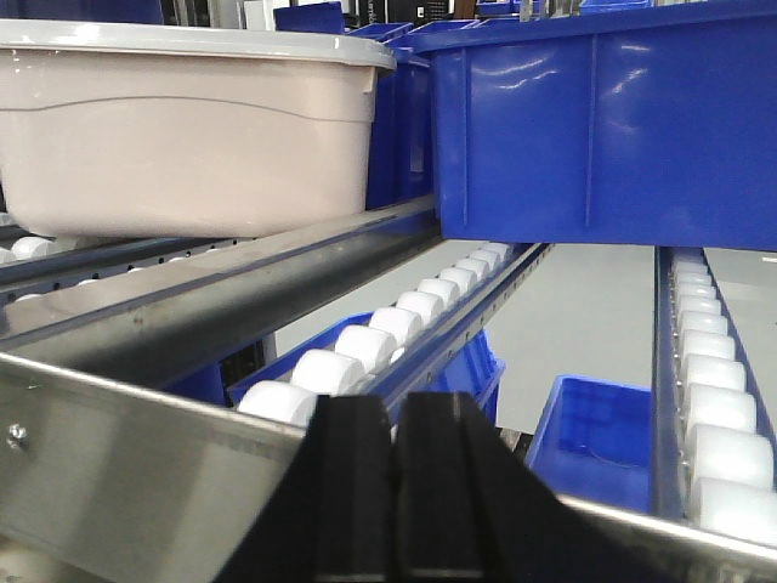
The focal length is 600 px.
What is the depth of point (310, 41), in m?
0.432
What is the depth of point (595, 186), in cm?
48.5
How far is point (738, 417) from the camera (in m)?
0.220
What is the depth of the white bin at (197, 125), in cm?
44.7
